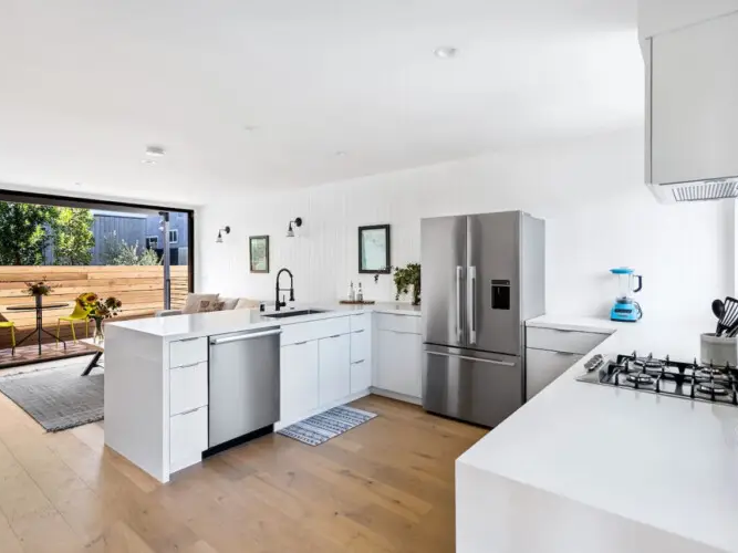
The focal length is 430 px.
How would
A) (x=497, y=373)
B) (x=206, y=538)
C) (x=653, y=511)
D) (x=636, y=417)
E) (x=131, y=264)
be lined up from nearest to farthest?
(x=653, y=511), (x=636, y=417), (x=206, y=538), (x=497, y=373), (x=131, y=264)

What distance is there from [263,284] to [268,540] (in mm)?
4676

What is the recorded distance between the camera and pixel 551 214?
150 inches

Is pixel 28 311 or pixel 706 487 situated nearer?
pixel 706 487

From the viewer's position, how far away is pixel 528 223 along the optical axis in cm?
348

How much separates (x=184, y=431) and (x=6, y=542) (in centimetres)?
94

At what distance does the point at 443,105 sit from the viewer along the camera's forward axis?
2.92 metres

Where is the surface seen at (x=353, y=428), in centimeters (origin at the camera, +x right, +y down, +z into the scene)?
(-13, 125, 354)

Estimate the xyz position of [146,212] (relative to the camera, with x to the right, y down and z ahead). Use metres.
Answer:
(-3.58, -1.02, 6.94)

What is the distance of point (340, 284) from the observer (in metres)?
5.50

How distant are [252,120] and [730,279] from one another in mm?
3584

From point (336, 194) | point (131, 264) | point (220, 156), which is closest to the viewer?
point (220, 156)

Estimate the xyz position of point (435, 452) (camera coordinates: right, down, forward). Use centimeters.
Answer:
(47, 126, 310)

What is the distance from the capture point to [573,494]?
83cm

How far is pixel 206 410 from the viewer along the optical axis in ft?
9.59

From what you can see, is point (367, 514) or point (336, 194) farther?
point (336, 194)

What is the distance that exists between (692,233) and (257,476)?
3.48m

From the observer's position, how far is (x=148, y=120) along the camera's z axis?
3.13 metres

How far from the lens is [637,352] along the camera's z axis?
214cm

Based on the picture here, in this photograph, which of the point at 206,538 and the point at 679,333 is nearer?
the point at 206,538

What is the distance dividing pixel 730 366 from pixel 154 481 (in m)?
3.09

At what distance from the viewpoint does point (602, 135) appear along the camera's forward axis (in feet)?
11.6

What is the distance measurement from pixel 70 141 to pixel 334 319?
2.68m
